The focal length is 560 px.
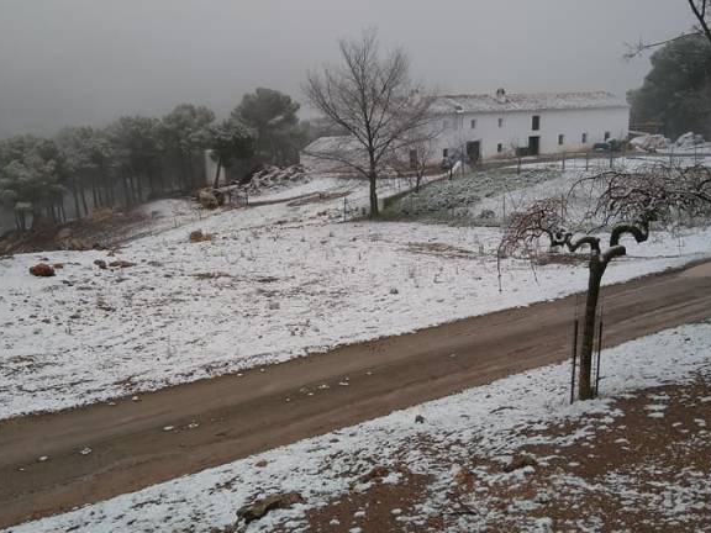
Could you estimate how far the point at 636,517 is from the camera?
559 cm

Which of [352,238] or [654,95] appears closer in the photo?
[352,238]

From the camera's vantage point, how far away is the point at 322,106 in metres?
33.6

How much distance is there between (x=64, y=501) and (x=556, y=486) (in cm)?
701

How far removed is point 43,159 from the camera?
58360 mm

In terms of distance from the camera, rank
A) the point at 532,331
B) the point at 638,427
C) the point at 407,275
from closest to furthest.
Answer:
the point at 638,427
the point at 532,331
the point at 407,275

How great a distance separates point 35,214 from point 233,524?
201 ft

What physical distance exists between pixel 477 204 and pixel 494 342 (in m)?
20.3

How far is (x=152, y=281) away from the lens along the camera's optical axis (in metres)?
19.9

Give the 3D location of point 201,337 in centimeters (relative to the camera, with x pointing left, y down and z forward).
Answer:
(416, 192, 1523)

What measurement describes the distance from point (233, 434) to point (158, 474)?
1544 millimetres

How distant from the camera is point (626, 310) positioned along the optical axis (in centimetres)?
1547

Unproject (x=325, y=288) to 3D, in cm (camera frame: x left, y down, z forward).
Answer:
(107, 76, 1988)

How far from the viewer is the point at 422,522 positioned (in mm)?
6134

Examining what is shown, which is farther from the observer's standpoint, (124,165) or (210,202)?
(124,165)

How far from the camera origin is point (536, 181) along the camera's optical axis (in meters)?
34.6

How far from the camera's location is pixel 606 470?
6.59 metres

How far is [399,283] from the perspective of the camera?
65.5 feet

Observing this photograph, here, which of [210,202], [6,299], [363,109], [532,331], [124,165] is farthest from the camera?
[124,165]

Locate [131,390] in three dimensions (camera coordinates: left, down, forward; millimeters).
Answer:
(4881, 2700, 12236)

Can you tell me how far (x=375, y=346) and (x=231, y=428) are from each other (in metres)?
4.91

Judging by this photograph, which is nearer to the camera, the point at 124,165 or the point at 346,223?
the point at 346,223

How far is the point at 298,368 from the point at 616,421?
23.7 feet
